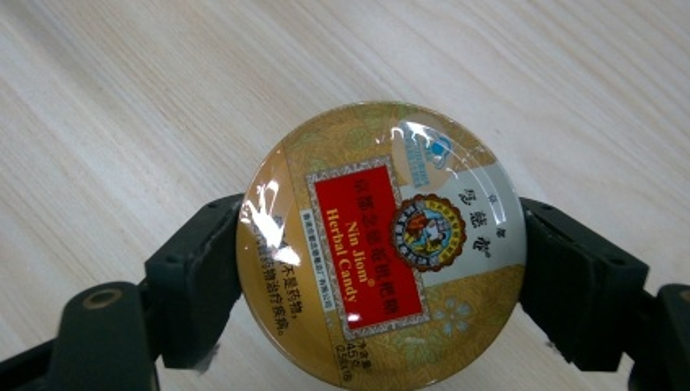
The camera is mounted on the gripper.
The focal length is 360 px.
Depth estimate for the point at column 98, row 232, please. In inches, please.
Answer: about 5.7 in
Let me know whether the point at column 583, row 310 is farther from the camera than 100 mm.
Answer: no
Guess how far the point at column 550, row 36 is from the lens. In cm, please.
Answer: about 15.9 cm
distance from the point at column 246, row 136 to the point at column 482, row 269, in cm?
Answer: about 11.2 cm
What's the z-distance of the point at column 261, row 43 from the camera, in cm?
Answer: about 15.5 cm
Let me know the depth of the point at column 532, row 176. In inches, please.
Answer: about 6.0 in
